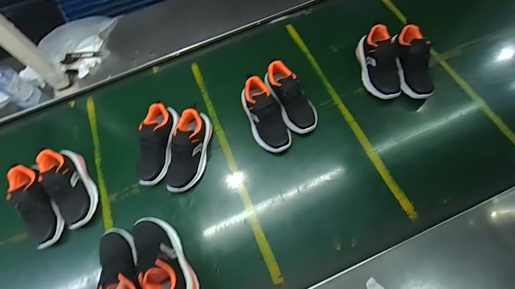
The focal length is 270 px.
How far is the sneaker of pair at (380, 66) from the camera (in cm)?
77.4
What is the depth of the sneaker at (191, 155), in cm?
71.9
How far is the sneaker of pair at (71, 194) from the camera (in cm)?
71.8
